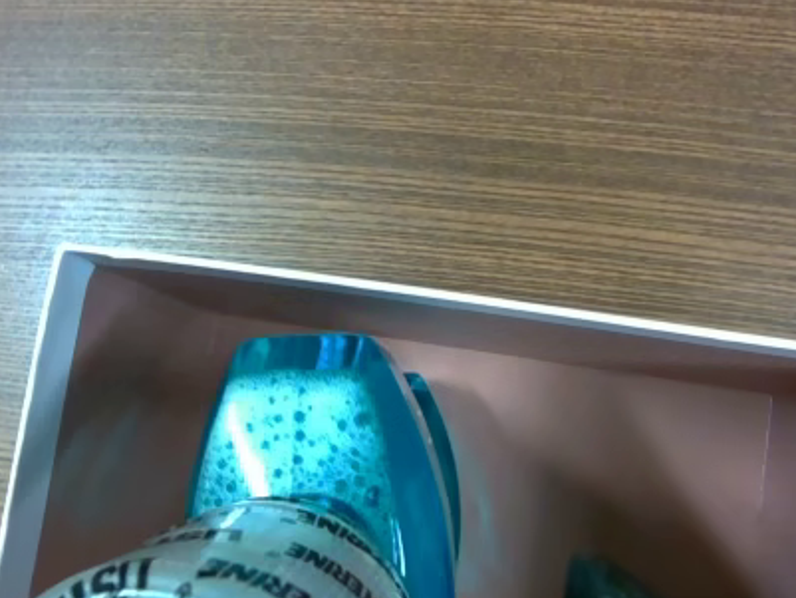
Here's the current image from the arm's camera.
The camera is 22.1 cm above the table.
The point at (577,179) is 0.0 cm above the table.
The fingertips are 12.3 cm off the table.
